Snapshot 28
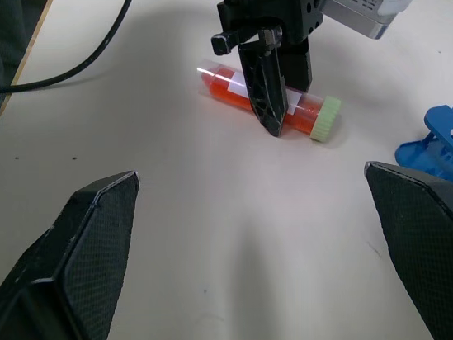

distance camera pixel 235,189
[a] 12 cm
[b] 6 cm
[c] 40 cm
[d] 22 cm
[d]
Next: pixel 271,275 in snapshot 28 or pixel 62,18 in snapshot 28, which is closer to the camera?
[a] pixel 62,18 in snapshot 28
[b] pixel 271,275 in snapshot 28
[b]
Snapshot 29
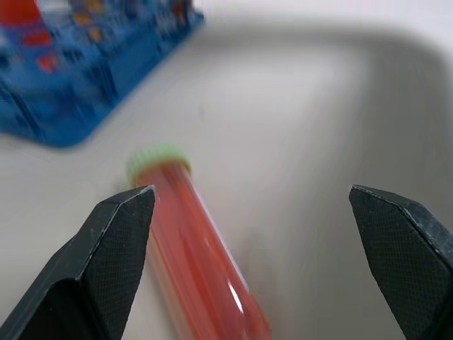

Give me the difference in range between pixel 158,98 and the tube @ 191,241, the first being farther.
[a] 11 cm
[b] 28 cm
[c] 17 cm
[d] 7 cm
[a]
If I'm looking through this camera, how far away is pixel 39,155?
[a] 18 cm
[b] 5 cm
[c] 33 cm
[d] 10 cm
[a]
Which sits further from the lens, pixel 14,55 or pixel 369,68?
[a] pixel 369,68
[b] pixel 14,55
[a]
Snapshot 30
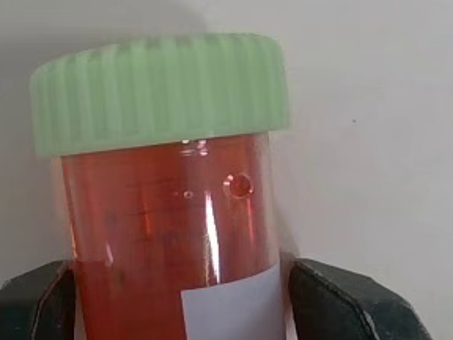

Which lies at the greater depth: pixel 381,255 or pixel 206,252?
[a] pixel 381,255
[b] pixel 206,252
[a]
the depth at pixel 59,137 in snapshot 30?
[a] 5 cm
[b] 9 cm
[b]
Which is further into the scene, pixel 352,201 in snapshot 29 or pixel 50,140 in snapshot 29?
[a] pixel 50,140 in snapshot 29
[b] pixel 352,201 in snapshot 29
[a]
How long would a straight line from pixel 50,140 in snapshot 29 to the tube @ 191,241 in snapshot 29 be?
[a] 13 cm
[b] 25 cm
[a]
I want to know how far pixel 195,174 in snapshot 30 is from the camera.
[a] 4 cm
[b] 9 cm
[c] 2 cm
[b]
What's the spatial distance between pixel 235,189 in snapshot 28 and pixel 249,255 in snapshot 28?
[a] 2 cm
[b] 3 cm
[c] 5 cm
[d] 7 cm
[c]
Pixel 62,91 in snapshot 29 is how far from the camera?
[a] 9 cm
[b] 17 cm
[b]
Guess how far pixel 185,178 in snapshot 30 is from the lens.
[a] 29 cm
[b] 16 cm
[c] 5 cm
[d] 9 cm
[d]
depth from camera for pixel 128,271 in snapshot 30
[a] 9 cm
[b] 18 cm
[a]
